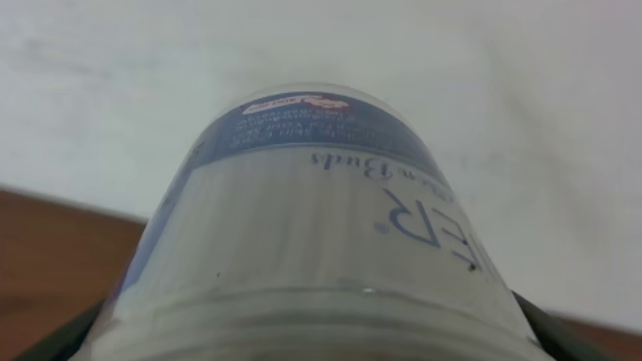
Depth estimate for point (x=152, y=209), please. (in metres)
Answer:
roughly 0.336 metres
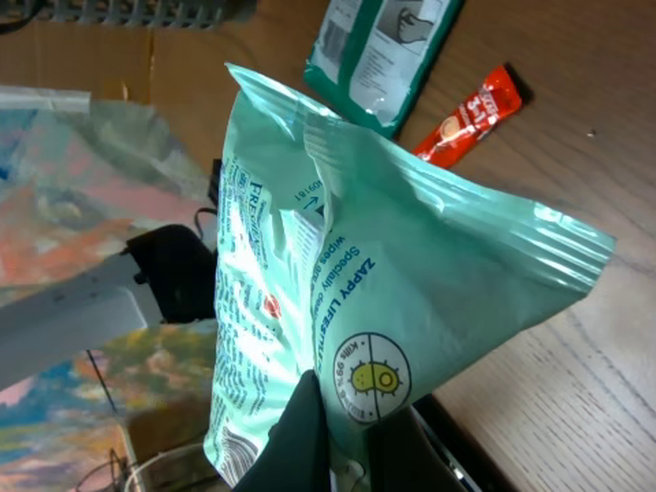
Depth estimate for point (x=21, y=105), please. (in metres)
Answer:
roughly 0.790 metres
